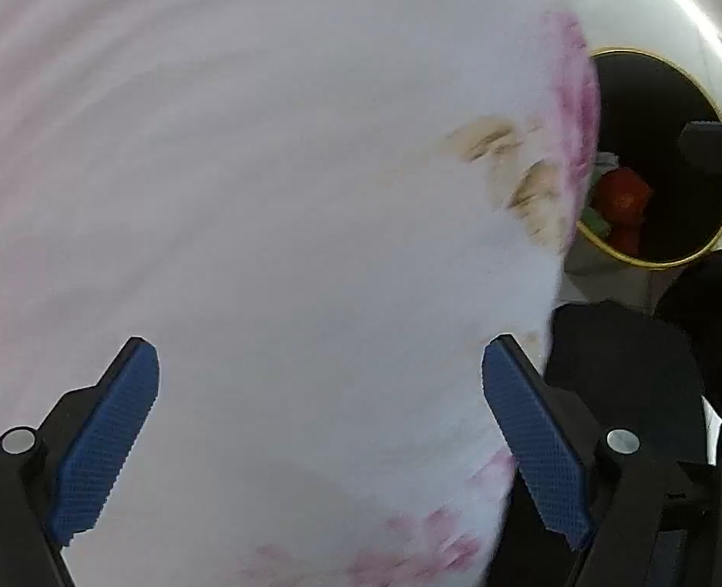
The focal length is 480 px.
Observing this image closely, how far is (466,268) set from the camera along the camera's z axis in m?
0.156

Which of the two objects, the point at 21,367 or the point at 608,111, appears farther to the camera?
the point at 608,111

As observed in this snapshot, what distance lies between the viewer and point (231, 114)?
6.56 inches

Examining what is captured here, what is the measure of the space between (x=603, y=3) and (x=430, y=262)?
0.895 meters

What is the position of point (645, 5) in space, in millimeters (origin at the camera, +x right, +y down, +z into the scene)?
(589, -541, 696)

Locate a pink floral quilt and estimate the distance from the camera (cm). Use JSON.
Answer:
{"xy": [175, 152], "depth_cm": 17.1}

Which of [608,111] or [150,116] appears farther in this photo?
[608,111]

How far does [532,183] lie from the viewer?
154 millimetres

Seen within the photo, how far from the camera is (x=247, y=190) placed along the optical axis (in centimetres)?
16.6

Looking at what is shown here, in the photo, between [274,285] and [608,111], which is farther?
[608,111]

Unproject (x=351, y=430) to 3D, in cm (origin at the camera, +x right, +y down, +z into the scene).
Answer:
(-0.3, 4.7, 15.9)

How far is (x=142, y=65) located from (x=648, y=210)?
0.664 meters

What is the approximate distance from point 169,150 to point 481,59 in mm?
126

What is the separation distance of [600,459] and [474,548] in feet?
0.317

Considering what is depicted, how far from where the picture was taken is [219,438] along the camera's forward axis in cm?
16.7

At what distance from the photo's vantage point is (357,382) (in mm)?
160

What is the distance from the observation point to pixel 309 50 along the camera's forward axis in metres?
0.161

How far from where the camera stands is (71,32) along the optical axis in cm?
18.0
